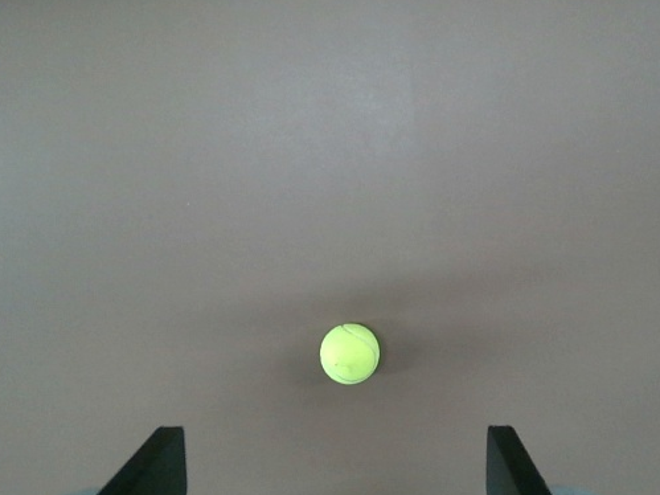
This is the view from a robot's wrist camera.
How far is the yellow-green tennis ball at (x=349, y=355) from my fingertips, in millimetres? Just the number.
388
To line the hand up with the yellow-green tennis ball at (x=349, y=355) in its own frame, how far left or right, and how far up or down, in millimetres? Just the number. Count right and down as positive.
(-12, 92)
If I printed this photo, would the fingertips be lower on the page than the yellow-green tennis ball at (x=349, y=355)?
yes
